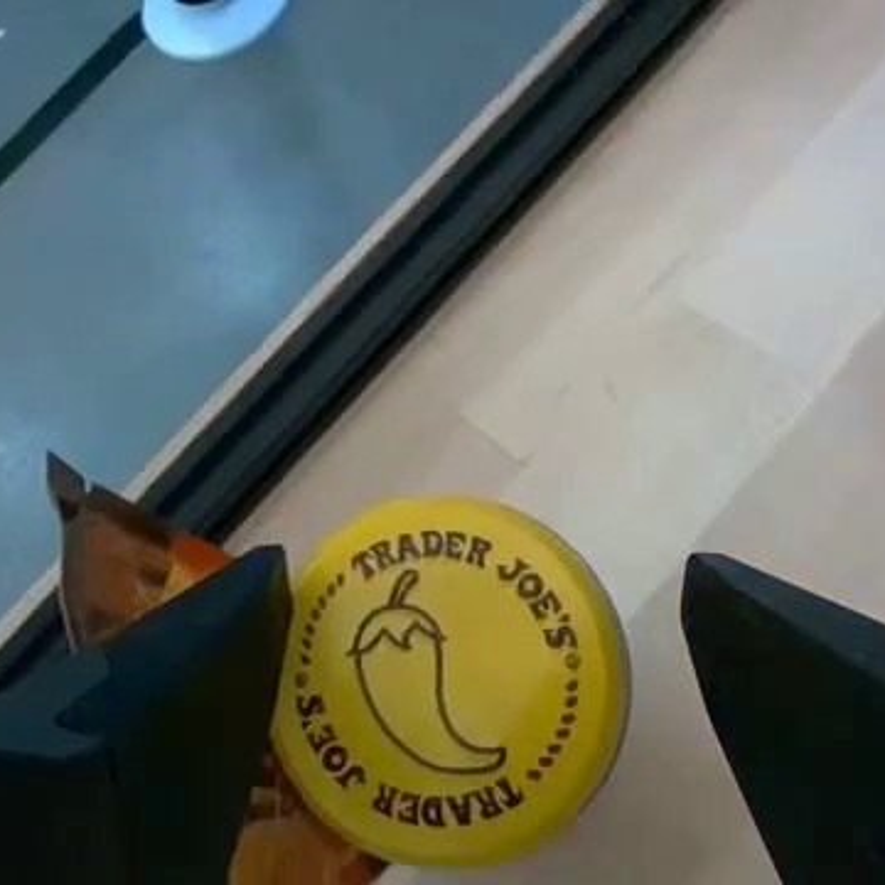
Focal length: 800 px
**Question:** If the orange packet located at (126, 566) stays put, which way does the black rail located at (406, 271) go to reach it, right or left?
**Answer:** left

**Question:** Picture the gripper moving 0.2 meters forward the way it points: would its fingertips end up past the black rail located at (406, 271)? Return a boolean.
**Answer:** true

**Question:** Seen in the photo, is the yellow-lidded spice jar located at (441, 677) positioned left or right of the orange packet located at (126, 566)?
**Answer:** right

**Question:** The black rail located at (406, 271) is the goal; which way does the orange packet located at (126, 566) move relative to the camera: farther or closer?
**Answer:** farther

**Question:** If the robot picked up the yellow-lidded spice jar located at (441, 677), which way would it have to carry it in the image to reach the black rail located at (406, 271), down or up?
**Answer:** up

